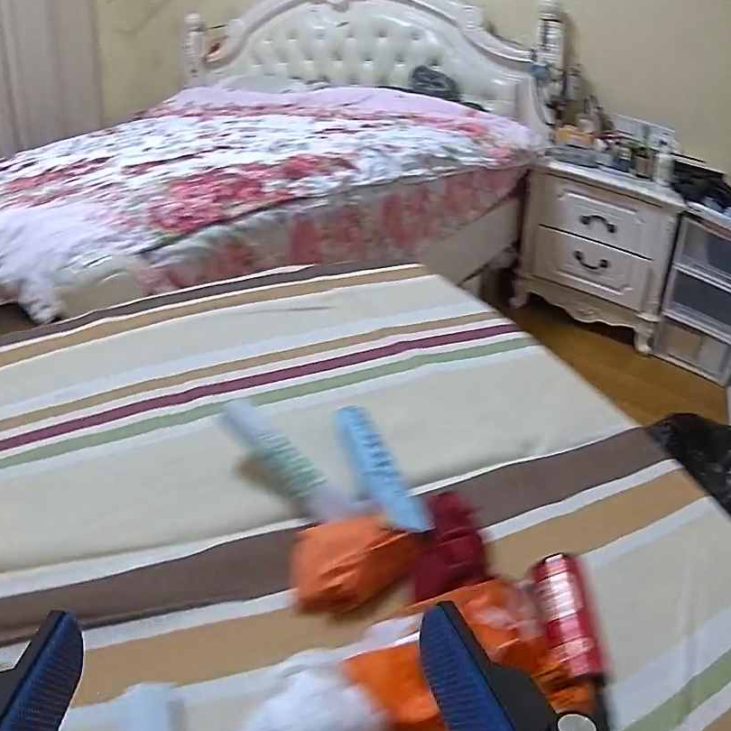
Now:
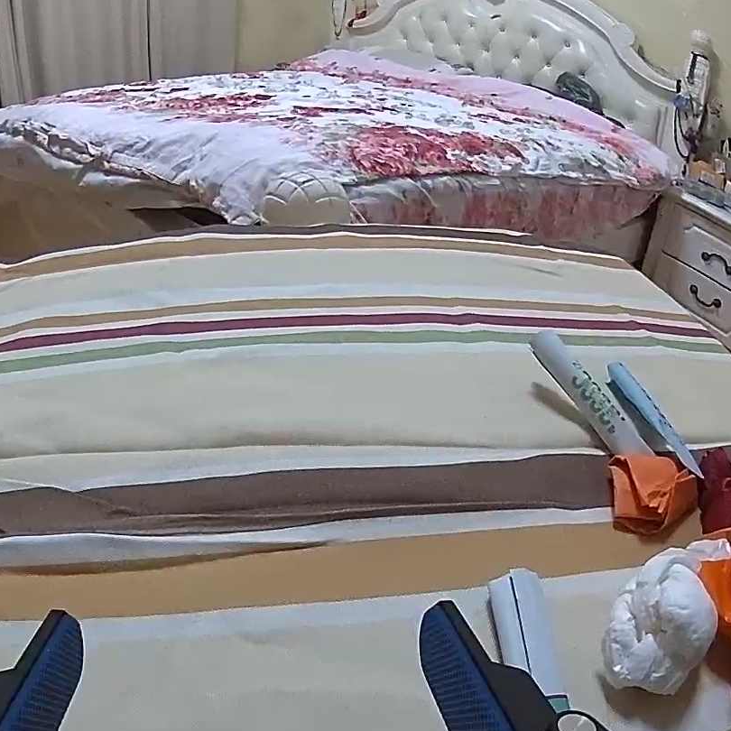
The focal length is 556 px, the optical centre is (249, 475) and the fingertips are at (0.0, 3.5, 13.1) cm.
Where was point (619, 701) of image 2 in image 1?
out of view
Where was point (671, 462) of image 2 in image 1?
[372, 524]
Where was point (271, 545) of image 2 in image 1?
out of view
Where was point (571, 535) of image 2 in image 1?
[238, 630]
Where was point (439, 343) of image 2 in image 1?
[151, 432]
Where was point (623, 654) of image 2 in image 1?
out of view
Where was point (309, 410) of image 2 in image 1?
[8, 536]
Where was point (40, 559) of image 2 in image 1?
out of view
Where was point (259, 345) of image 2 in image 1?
out of view
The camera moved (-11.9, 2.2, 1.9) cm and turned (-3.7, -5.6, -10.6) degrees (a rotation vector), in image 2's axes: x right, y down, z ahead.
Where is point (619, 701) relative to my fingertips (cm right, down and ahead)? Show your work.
In image 1: out of view, so can't triangulate
Depth ≈ 14.0 cm
Right of the camera ≈ 12.0 cm
Down from the camera ≈ 7.4 cm
From the fingertips = (right, down, depth) - fingertips = (12.0, 7.4, 14.0) - (0.0, 3.5, 13.1) = (12.0, 3.9, 0.9) cm
Between the fingers? no
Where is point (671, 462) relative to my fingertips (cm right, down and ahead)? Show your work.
In image 1: (372, 524)
Lens distortion: too large to triangulate
Depth ≈ 19.3 cm
Right of the camera ≈ 18.7 cm
Down from the camera ≈ -0.6 cm
From the fingertips = (right, down, depth) - fingertips = (18.7, -0.6, 19.3) - (0.0, 3.5, 13.1) = (18.7, -4.1, 6.2) cm
Between the fingers? no
